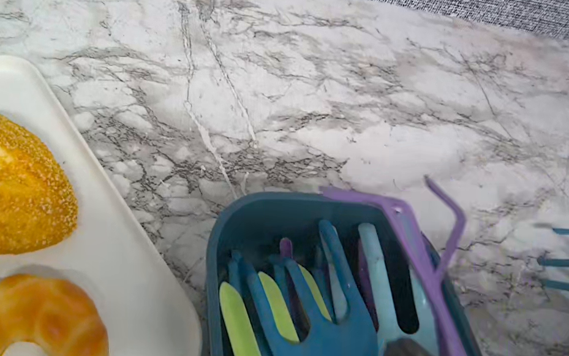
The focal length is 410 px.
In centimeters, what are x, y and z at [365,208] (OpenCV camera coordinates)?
(5.3, 1.8, 32.0)

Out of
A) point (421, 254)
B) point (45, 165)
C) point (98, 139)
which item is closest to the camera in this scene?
point (45, 165)

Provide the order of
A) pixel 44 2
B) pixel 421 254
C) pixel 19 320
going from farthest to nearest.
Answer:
pixel 44 2 → pixel 421 254 → pixel 19 320

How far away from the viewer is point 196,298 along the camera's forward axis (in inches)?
11.91

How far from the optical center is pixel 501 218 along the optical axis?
45.9 centimetres

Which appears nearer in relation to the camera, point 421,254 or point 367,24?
point 421,254

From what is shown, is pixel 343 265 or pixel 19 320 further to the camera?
pixel 343 265

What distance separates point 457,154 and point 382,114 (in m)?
0.081

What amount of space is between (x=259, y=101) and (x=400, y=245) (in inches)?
7.33

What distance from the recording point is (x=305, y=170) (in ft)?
1.309

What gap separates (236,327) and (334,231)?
0.092 metres

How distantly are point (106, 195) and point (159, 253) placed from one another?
59 millimetres

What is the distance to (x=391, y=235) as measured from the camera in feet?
1.067

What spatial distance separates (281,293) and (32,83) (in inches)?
10.54

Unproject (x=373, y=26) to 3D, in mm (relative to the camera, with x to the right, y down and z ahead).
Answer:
(110, -186, 561)

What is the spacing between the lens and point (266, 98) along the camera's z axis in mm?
428

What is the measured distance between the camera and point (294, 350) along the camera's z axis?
26.4cm

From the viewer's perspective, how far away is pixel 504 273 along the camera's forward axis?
0.424 metres

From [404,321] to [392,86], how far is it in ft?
0.898

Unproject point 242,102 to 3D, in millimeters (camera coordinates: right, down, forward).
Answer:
(-44, -72, 414)

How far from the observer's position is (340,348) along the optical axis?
27.4 centimetres

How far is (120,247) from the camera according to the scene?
29.2cm
